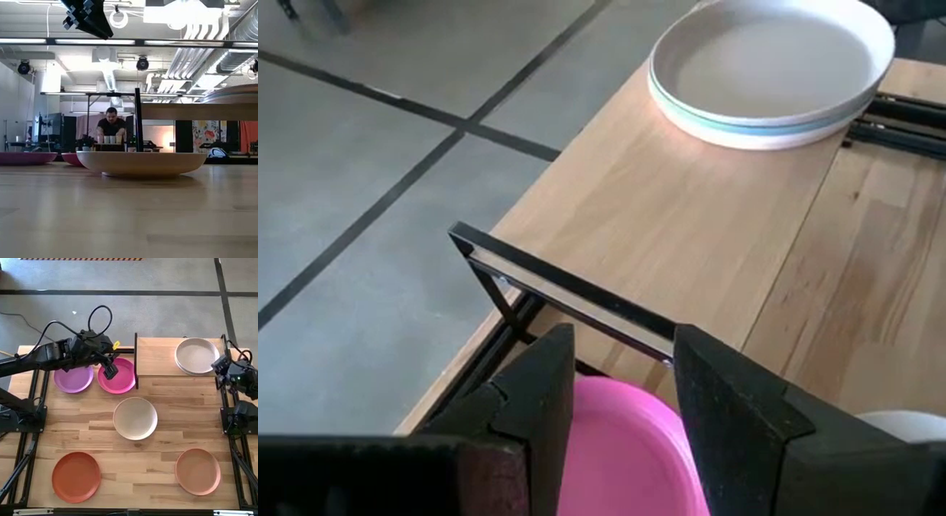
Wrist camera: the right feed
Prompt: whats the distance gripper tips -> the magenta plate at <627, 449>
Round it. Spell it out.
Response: Thirty-one centimetres.

